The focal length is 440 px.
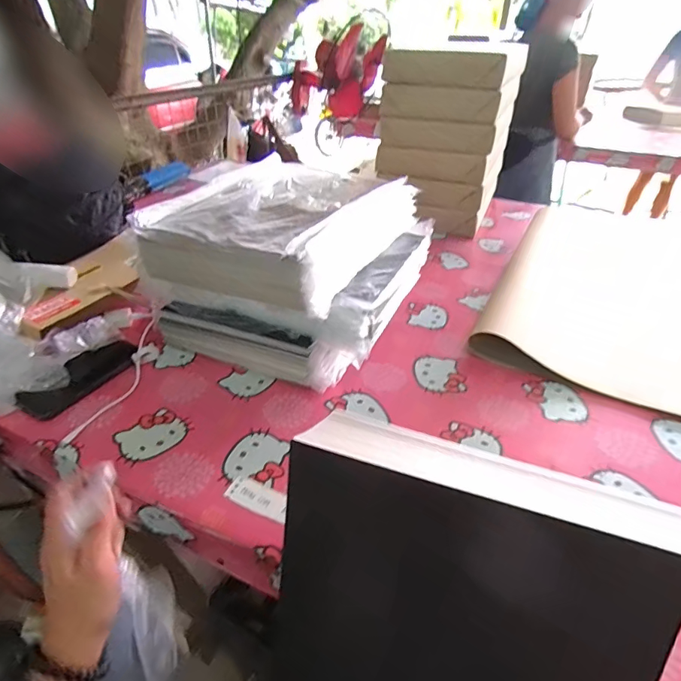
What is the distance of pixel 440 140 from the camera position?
3.261 feet

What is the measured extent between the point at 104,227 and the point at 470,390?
0.720 metres

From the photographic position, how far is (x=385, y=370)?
0.665 metres

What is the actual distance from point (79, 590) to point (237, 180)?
64.2 centimetres

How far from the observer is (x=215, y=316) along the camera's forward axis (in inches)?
25.63

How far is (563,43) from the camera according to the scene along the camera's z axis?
61.27 inches

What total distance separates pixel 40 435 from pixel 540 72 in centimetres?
189.0

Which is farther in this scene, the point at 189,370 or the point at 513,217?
the point at 513,217

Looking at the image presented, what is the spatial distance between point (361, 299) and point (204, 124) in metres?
1.352

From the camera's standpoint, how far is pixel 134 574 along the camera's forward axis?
0.378 metres

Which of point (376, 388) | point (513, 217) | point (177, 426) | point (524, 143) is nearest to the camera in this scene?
point (177, 426)

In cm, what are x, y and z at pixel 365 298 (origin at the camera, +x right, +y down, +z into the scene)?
(3.3, -5.5, 58.7)

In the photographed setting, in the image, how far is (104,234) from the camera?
838 millimetres

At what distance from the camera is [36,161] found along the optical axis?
65.1 cm

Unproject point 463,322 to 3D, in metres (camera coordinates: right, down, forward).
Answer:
(0.216, -0.032, 0.777)

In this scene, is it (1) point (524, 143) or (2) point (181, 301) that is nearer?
(2) point (181, 301)

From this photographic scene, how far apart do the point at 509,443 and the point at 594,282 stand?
1.456 ft

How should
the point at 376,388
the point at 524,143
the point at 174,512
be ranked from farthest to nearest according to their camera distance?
the point at 524,143 → the point at 376,388 → the point at 174,512

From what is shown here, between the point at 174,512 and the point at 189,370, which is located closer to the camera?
the point at 174,512

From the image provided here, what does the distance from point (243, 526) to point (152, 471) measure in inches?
5.32

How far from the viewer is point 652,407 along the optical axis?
0.598m

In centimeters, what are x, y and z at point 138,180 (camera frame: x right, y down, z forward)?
(-57.6, -45.8, 126.2)

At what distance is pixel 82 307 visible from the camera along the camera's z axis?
2.247 ft
